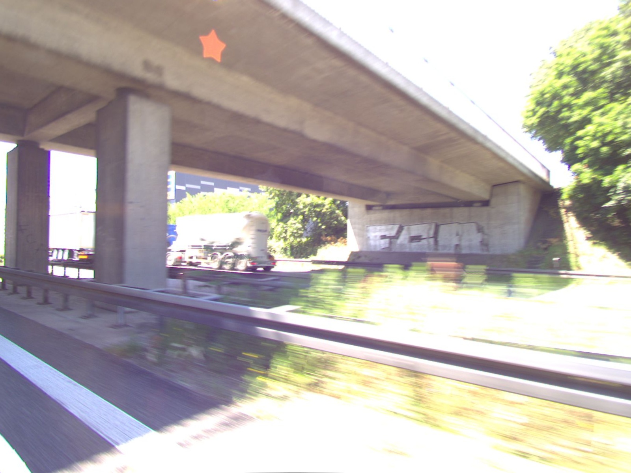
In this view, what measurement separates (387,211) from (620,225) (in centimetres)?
1501

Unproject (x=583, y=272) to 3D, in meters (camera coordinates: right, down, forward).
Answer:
(14.70, 1.92, 22.36)

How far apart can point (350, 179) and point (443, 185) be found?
644 centimetres

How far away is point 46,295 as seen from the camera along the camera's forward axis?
10737 millimetres

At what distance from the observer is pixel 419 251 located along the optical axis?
30381 mm

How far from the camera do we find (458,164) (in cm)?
2073

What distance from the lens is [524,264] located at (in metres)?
24.1

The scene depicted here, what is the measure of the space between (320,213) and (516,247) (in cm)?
1678

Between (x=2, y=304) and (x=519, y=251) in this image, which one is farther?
(x=519, y=251)

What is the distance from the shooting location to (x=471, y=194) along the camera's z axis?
25.1 metres

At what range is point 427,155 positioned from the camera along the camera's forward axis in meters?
18.8

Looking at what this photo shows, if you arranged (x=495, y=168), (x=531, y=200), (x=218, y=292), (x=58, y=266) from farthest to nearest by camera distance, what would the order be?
(x=531, y=200) → (x=495, y=168) → (x=58, y=266) → (x=218, y=292)

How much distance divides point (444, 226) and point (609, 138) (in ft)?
35.2

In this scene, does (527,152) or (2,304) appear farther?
(527,152)

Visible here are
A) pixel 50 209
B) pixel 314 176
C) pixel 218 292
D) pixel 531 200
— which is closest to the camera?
pixel 218 292

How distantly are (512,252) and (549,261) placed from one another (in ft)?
10.9

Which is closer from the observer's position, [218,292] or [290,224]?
[218,292]

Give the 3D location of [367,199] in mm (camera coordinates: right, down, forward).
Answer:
(3957, -2753, 30322)

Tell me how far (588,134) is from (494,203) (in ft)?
20.8

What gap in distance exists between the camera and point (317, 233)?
36772 millimetres

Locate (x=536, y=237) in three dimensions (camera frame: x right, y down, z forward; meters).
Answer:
(15.02, 0.09, 27.55)

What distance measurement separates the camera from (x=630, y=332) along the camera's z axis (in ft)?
10.8

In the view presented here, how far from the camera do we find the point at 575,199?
25.2 meters
